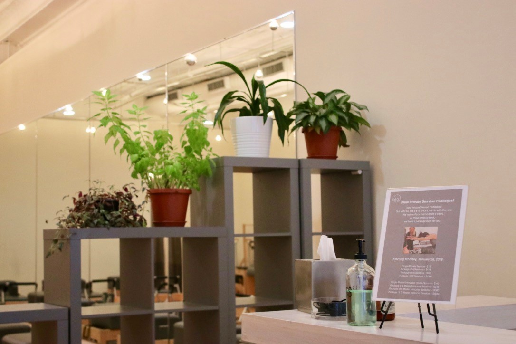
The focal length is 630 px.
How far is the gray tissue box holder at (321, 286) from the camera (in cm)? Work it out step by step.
Edges: (294, 263), (354, 263)
Real span ≈ 17.5 cm
Span in the image = 354 - 294 = 60 px
Distance = focal length × real span / span in the image = 630 × 17.5 / 60 = 183.8 cm
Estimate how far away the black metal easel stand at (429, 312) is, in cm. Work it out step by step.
Edges: (379, 312), (437, 316)
Real span ≈ 14.5 cm
Span in the image = √((437 - 379)² + (316 - 312)²) = 58 px
Distance = focal length × real span / span in the image = 630 × 14.5 / 58 = 157.5 cm
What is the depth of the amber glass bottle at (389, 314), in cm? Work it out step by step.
Edges: (386, 301), (386, 321)
Real span ≈ 5.3 cm
Span in the image = 321 - 301 = 20 px
Distance = focal length × real span / span in the image = 630 × 5.3 / 20 = 166.9 cm
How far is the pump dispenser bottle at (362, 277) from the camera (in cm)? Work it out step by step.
Edges: (359, 238), (361, 325)
Real span ≈ 22.6 cm
Span in the image = √((361 - 359)² + (325 - 238)²) = 87 px
Distance = focal length × real span / span in the image = 630 × 22.6 / 87 = 163.7 cm
